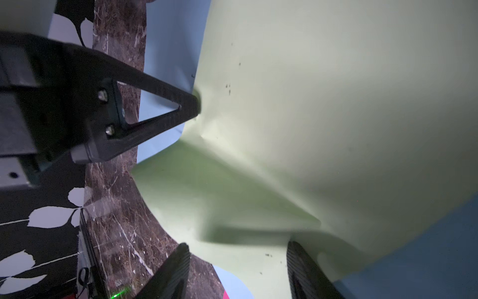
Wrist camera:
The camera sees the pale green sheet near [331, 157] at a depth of 8 centimetres.
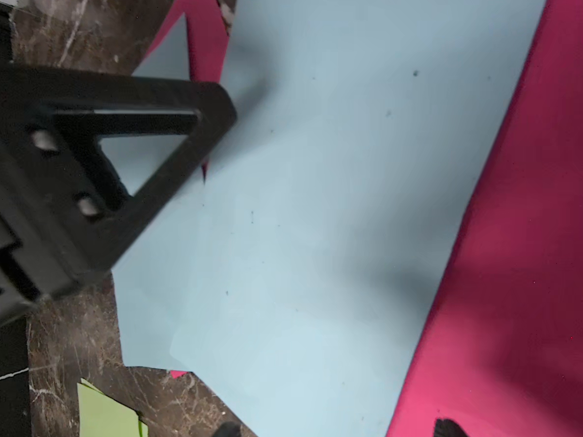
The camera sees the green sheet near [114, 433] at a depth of 30 centimetres.
